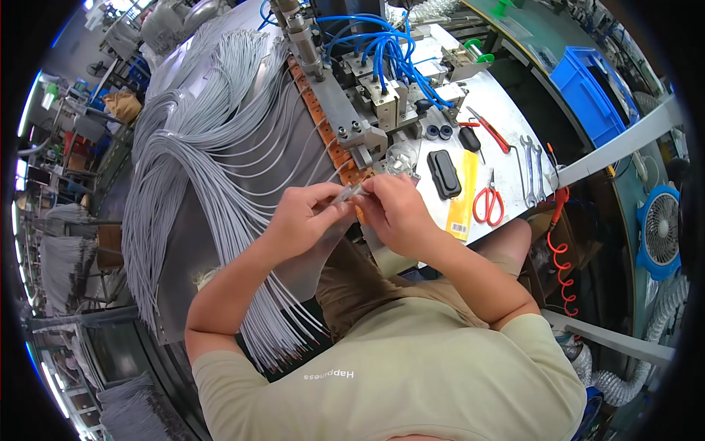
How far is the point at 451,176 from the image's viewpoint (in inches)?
17.04

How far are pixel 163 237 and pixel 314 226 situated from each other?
413 millimetres

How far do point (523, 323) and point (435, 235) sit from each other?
0.638 ft

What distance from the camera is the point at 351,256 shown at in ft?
1.897

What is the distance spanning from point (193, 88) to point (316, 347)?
2.724 feet

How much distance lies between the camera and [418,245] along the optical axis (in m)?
0.252

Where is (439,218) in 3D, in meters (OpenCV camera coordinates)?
(0.186, -0.011, 0.455)

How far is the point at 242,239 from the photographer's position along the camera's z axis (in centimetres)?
37.1

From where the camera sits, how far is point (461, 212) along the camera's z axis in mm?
445

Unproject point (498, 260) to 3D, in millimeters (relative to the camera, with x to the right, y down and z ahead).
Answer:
(411, 102, 529)

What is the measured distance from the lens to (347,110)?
0.293m

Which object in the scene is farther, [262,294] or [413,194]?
[262,294]

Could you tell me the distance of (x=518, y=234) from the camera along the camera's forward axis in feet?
1.710

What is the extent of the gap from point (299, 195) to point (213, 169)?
22.6 centimetres

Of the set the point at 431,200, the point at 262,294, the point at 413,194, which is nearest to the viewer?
the point at 413,194

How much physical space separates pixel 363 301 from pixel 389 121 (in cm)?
39.0

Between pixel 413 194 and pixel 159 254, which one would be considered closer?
pixel 413 194

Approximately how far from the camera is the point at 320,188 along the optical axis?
0.871ft

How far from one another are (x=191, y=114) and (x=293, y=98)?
23.0 cm

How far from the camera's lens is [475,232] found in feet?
1.444

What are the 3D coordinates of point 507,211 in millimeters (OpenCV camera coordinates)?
(359, -27, 431)

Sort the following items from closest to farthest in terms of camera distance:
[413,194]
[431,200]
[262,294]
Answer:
[413,194], [262,294], [431,200]
